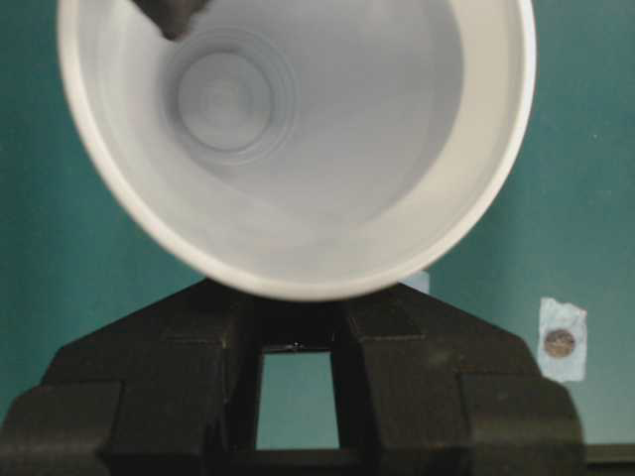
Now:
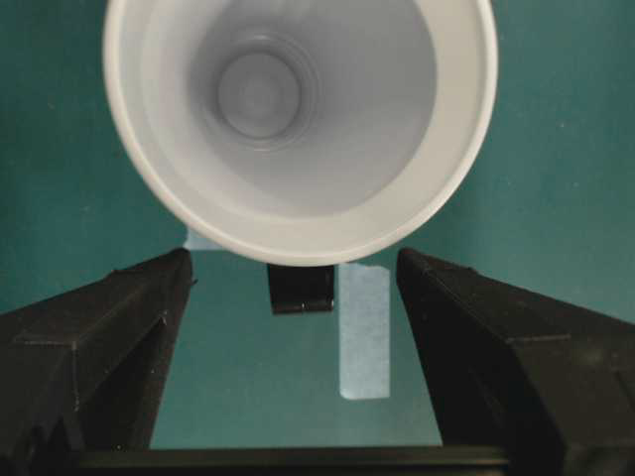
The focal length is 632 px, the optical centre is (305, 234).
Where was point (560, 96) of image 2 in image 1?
[592, 107]
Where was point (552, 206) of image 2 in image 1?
[586, 213]
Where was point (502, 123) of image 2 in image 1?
[537, 133]
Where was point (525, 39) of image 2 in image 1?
[557, 53]
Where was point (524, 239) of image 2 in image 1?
[560, 245]
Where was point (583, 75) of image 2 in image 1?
[614, 87]
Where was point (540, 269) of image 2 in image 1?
[576, 273]
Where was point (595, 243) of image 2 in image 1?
[629, 247]
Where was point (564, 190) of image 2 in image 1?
[597, 197]
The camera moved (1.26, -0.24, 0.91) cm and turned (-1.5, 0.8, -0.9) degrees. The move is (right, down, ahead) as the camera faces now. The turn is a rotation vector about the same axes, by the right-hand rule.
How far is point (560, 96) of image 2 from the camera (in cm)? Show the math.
Match in image 1: (592, 107)
Lens distortion: small
Corrected for the turn = (592, 107) rotated by (1.5, -0.8, 0.9) degrees = (585, 95)
Shift in x = 585 - 560 = 25 px
Pixels from centre = 585 - 305 = 280 px
Depth = (focal length · move right - pixels from centre · move ahead) / shift = (632 · 1.26 - 280 · 0.91) / 25 = (796.32 - 254.8) / 25 = 541.52 / 25 = 21.7 cm
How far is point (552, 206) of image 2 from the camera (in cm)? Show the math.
Match in image 1: (586, 213)
Lens distortion: small
Corrected for the turn = (586, 213) rotated by (1.5, -0.8, 0.9) degrees = (576, 201)
Shift in x = 576 - 552 = 24 px
Pixels from centre = 576 - 305 = 271 px
Depth = (focal length · move right - pixels from centre · move ahead) / shift = (632 · 1.26 - 271 · 0.91) / 24 = (796.32 - 246.61) / 24 = 549.71 / 24 = 22.9 cm
